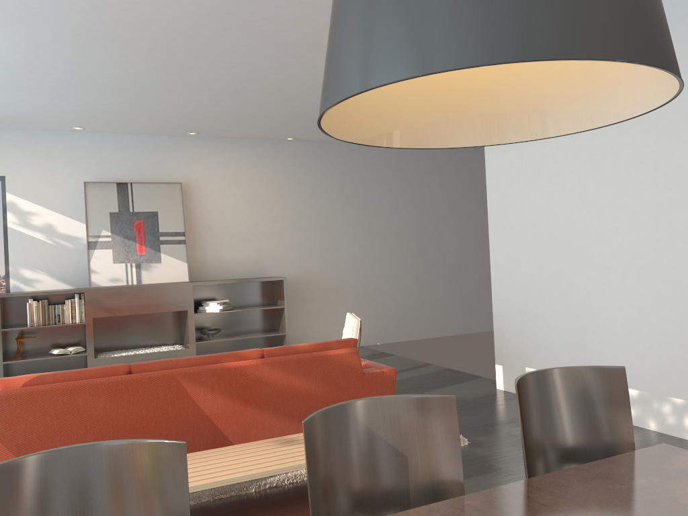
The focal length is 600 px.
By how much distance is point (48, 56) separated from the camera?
487 cm

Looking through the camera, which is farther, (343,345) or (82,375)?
(343,345)

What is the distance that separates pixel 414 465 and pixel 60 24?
4059 millimetres

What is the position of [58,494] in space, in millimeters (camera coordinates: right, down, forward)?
(-658, 557, 1371)

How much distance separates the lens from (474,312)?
1016cm

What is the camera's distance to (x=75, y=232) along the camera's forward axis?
7.55 meters

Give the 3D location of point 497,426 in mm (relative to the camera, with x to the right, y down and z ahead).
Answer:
(1206, 1363, 4682)

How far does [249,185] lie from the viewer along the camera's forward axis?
8.54 m

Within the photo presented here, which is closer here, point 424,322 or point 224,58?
point 224,58

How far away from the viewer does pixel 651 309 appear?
14.3ft

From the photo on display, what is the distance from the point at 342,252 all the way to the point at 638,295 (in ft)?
17.0

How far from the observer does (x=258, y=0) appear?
13.2 feet

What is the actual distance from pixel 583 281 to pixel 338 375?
94.0 inches

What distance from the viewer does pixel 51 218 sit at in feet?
24.4

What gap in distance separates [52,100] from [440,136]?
5985 mm

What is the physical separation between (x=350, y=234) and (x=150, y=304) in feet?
10.7

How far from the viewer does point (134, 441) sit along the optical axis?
4.69 feet

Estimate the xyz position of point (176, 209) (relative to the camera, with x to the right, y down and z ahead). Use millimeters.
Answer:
(-2223, -577, 7900)

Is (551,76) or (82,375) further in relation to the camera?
(82,375)

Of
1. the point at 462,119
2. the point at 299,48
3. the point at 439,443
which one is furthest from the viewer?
the point at 299,48

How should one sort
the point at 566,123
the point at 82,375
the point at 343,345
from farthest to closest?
the point at 343,345 → the point at 82,375 → the point at 566,123

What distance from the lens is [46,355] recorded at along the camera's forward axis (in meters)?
6.94

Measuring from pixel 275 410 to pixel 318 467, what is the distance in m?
2.11
